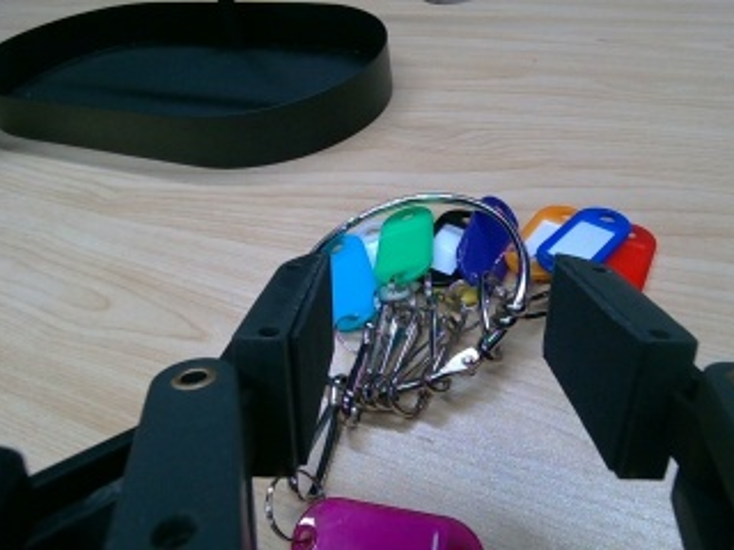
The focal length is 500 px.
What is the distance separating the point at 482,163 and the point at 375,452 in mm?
150

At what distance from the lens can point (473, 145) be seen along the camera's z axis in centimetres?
25.0

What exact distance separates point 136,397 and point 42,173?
0.613 feet

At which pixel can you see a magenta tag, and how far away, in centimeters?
(379,528), 12.1 centimeters

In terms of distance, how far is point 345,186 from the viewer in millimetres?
239

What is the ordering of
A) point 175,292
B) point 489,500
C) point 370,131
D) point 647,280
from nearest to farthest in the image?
point 489,500, point 647,280, point 175,292, point 370,131

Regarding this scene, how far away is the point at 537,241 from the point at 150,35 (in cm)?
38.0

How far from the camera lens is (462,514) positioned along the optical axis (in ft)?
0.417

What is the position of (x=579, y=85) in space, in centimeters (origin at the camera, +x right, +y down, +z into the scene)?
(12.3, -10.9, 27.9)

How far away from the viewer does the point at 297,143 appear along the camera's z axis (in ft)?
0.843

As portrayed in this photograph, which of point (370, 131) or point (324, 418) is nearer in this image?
point (324, 418)

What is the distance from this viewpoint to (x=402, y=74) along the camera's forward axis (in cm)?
32.1

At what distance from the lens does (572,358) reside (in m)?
0.090

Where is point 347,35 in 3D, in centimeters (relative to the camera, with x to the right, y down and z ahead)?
(-1.3, -16.4, 34.2)

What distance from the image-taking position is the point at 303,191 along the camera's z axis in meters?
0.241

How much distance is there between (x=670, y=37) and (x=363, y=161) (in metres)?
0.228

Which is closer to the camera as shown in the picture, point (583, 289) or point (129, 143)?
point (583, 289)

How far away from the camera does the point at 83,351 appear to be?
0.188 meters
